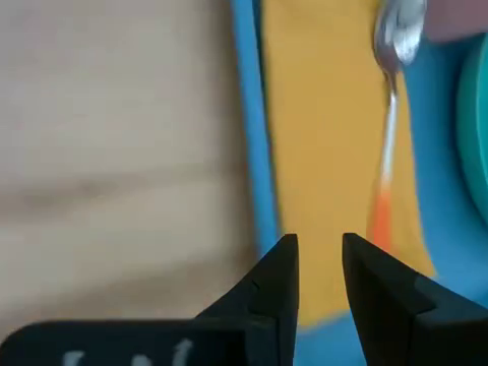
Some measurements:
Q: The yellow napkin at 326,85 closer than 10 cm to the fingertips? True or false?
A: False.
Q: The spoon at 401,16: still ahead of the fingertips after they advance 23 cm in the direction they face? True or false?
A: False.
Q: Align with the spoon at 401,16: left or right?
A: right
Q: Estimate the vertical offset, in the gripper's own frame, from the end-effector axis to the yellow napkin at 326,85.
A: 4.4 cm up.
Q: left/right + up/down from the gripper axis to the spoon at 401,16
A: 7.0 cm right and 9.0 cm up.
